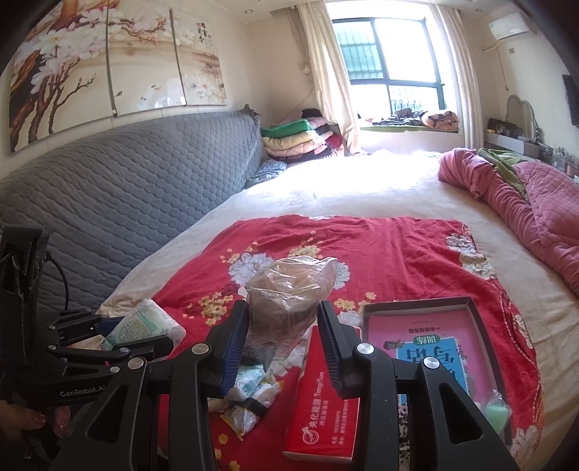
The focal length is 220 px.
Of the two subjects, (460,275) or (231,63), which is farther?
(231,63)

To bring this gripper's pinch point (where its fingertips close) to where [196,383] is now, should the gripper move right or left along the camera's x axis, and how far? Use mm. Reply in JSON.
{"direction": "left", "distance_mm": 30}

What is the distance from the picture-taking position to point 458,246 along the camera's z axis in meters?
0.48

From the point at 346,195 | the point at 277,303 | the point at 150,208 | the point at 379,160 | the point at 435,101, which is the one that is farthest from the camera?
the point at 435,101

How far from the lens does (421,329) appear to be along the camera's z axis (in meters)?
0.32

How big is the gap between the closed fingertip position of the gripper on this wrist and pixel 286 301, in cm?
1.5

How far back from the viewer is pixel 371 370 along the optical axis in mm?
65

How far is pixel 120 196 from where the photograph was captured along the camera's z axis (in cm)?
67.3

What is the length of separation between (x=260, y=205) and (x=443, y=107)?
11.505 feet

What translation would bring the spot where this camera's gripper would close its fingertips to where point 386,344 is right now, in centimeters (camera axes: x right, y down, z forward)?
(16.5, 12.0, 18.7)

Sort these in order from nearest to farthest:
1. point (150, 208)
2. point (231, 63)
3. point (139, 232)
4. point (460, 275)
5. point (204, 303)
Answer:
point (460, 275) < point (204, 303) < point (139, 232) < point (150, 208) < point (231, 63)

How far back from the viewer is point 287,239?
67.6cm

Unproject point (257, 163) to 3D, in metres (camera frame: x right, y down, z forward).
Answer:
(-0.223, -0.680, 1.696)

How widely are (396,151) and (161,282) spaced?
2.84 meters

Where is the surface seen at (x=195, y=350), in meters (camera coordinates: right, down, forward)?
(-0.035, 0.040, 0.076)

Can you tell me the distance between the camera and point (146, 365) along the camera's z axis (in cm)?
6.3

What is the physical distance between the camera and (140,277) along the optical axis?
2.107 feet

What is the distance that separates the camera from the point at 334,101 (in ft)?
7.09

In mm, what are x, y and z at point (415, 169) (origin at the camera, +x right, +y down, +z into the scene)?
(822, -499, 1176)

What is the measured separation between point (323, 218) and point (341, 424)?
0.64 meters

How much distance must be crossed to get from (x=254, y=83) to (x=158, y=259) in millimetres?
2440

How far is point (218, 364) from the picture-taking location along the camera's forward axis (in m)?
0.07

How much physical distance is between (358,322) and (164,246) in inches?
30.98

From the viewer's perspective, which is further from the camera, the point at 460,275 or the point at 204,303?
the point at 204,303

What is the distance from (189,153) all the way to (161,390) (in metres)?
1.22

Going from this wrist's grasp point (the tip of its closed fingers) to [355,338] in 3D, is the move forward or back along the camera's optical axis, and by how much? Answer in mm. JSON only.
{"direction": "back", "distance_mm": 44}

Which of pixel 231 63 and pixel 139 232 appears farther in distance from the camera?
pixel 231 63
